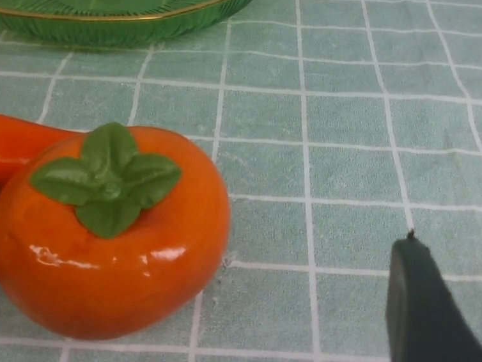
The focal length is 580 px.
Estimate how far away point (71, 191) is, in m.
0.203
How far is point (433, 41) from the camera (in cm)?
39.1
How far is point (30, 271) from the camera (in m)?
0.192
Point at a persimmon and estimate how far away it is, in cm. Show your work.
Pixel: (107, 225)
Edge pixels: (2, 288), (219, 174)
Apparent size = √((219 - 2)² + (288 - 174)²) = 245 px
Actual size ≈ 8.8 cm
Depth = focal length · actual size / apparent size = 580 · 8.8 / 245 = 20.8 cm
